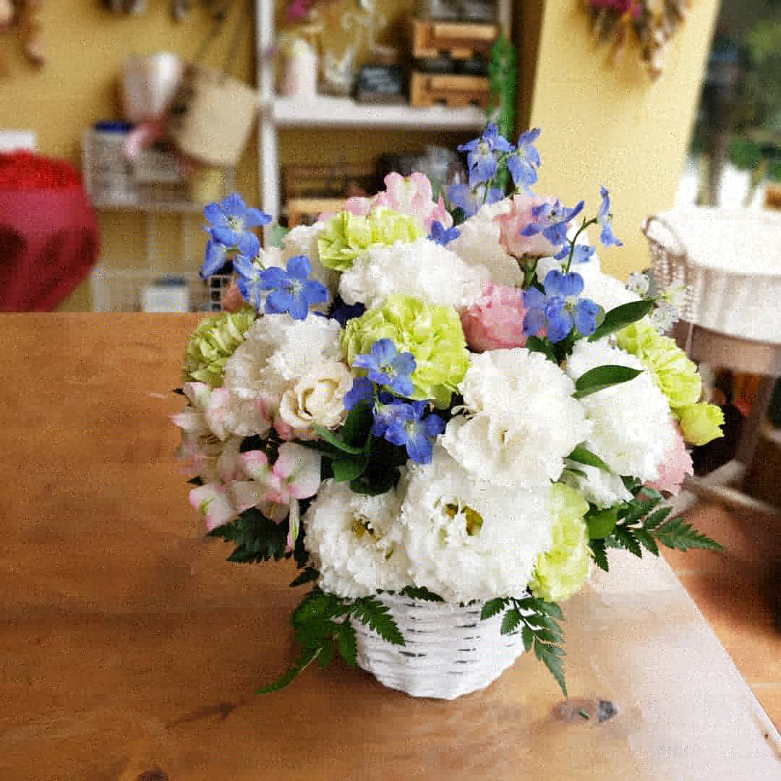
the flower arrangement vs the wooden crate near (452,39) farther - the wooden crate
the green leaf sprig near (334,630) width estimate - 5.0cm
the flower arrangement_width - 30.8cm
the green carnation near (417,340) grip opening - 6.6cm
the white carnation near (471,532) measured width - 8.7cm
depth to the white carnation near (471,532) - 70.3cm
